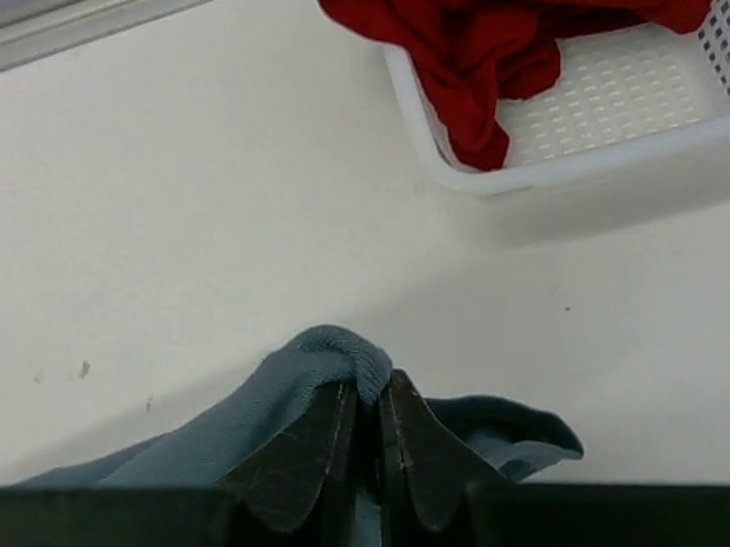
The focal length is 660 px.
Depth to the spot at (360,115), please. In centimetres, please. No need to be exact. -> ~53 cm.
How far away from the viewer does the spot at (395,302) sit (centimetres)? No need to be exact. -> ~48 cm.
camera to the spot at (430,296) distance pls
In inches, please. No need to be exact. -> ~19 in.
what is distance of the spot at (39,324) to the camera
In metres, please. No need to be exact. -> ~0.51 m.
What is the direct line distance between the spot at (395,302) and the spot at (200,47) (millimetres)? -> ~286 mm.
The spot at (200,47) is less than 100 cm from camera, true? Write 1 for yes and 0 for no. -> 1
